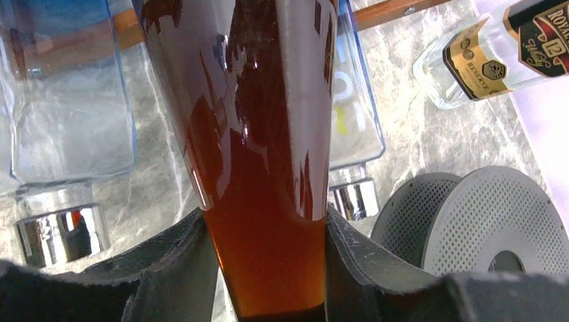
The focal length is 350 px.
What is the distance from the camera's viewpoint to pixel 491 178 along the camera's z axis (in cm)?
28.9

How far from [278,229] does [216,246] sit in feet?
0.078

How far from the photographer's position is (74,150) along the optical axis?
145 mm

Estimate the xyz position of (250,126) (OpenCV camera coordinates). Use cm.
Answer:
(-0.9, -0.9, 9.0)

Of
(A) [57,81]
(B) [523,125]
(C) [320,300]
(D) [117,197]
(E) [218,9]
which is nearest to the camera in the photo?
(E) [218,9]

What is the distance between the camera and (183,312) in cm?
8.6

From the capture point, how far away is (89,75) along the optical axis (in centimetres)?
16.0

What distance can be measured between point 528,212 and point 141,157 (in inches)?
12.91

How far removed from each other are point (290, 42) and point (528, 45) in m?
0.264

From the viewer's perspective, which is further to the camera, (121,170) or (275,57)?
(121,170)

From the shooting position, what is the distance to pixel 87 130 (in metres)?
0.150

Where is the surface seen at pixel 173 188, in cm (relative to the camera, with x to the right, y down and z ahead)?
(-7.8, 2.0, 24.2)

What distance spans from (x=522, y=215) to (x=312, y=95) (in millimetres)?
299

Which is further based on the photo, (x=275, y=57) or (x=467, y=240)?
(x=467, y=240)

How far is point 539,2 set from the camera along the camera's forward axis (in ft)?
0.805

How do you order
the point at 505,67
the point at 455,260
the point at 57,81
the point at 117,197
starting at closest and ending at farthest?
the point at 57,81 → the point at 117,197 → the point at 455,260 → the point at 505,67

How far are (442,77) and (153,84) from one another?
0.263m

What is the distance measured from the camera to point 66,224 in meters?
0.142

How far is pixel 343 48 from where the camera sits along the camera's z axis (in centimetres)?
22.9

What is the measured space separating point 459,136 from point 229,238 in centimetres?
34.4

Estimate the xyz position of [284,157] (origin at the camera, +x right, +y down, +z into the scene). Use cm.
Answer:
(0.0, -0.1, 9.6)

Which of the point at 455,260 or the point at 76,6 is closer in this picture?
the point at 76,6

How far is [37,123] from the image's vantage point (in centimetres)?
13.3
